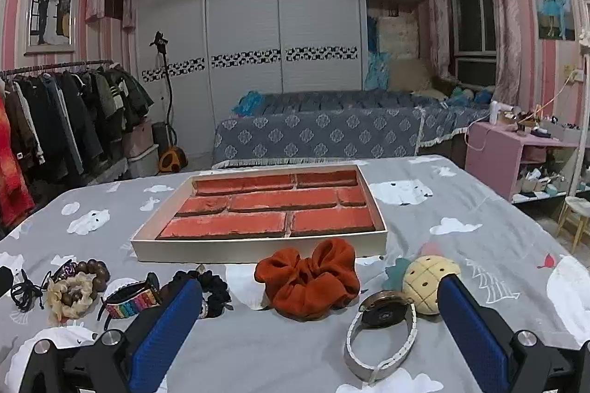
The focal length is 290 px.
<question>In standard image coordinates, is the x value of the white-strapped watch greater than half the image width?</question>
<answer>Yes.</answer>
<question>If this photo were flipped horizontally, which side would the white-strapped watch be on, right or left?</question>
<answer>Left.</answer>
